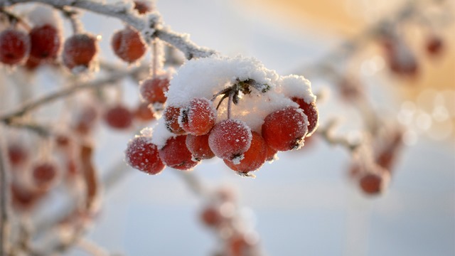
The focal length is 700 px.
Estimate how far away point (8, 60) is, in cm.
20.8
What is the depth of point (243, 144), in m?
0.164
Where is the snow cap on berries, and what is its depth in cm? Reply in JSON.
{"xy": [45, 16], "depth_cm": 21.9}
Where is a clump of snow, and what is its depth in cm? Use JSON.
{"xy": [230, 75], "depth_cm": 16.8}
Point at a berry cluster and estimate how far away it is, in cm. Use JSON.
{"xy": [222, 120], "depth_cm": 16.9}
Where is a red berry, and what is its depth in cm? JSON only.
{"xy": [284, 129], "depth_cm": 16.6}
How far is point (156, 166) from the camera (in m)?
0.187
